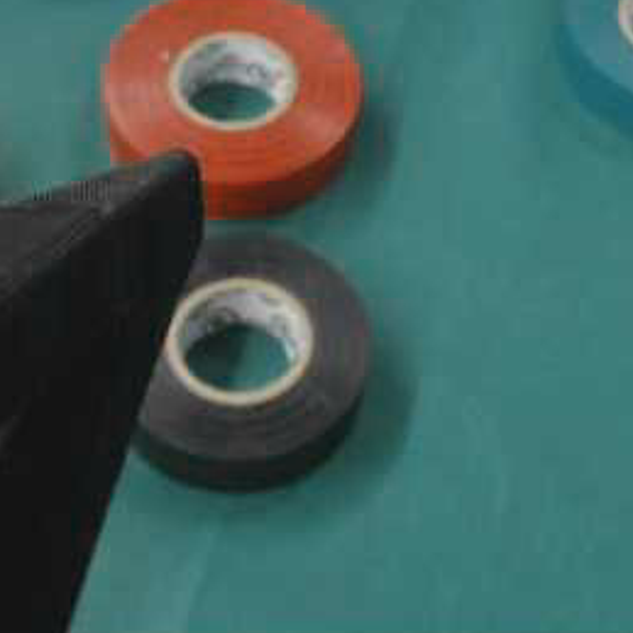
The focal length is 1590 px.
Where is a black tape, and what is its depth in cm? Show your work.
Position in the image: (204, 443)
Edges: (220, 488), (305, 251)
Apparent size = sqrt((305 - 220)^2 + (488 - 251)^2) = 252 px
Physical size: about 6.5 cm
Depth = focal length * physical size / apparent size = 1590 * 6.5 / 252 = 41.0 cm
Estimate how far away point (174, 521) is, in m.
0.380
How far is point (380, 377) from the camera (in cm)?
41.4
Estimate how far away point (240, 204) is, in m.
0.434
